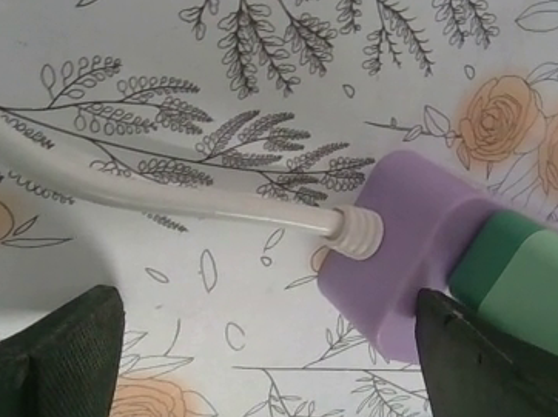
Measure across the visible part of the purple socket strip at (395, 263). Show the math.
Actual size ≈ 4.8 cm
Edges: (359, 329), (447, 171)
Size in pixels = √((447 − 359)² + (329 − 171)²) = 181 px
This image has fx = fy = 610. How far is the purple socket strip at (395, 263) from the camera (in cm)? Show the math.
Distance from the camera = focal length × actual size ÷ size in pixels = 610 × 4.8 ÷ 181 = 16.2 cm
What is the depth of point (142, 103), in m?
0.134
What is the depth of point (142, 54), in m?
0.130
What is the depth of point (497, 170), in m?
0.185
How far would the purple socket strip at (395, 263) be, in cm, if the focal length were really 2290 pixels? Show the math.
Distance from the camera = focal length × actual size ÷ size in pixels = 2290 × 4.8 ÷ 181 = 60.7 cm
